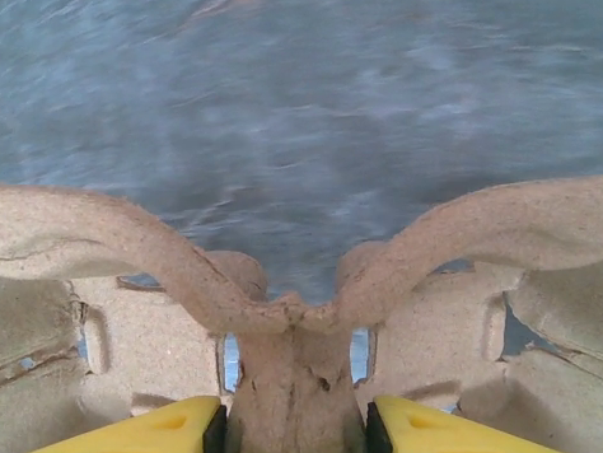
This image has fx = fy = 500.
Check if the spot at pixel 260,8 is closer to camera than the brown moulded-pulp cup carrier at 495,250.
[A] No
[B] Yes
A
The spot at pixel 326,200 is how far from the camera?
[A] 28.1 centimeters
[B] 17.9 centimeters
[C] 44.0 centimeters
B
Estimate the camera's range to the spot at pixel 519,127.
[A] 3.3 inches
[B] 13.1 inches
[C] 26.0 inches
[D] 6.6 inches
D
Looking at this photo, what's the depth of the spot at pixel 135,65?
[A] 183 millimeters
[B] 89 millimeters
A
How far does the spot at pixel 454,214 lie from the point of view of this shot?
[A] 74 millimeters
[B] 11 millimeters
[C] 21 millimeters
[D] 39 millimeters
A
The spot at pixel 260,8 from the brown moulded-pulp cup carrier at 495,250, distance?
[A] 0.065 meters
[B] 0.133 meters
B
